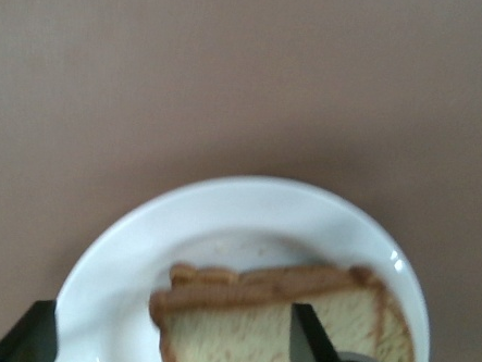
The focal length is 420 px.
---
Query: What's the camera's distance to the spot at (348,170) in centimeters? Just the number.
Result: 26.8
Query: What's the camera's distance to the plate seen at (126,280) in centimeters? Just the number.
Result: 24.1
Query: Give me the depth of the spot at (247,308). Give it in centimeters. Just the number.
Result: 20.8
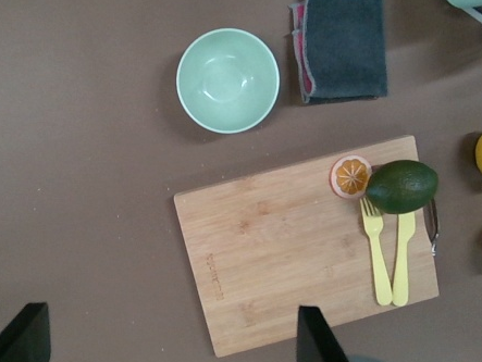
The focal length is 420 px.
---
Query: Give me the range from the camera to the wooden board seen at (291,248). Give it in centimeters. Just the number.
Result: 57.7
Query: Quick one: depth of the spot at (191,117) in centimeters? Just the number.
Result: 48.8
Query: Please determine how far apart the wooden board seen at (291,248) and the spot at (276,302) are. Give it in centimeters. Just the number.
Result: 8.0
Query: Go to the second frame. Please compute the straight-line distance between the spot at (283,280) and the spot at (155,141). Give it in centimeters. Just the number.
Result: 25.5
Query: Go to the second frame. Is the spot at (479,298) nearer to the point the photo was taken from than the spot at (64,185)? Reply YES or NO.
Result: NO
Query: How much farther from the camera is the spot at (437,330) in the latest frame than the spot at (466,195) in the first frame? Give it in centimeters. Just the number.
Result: 36.8
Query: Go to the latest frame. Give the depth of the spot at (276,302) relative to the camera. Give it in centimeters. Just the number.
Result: 59.0
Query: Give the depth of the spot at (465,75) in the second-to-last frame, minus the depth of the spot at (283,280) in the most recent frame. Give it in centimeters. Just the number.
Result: -31.7
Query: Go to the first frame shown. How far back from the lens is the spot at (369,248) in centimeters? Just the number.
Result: 24.5
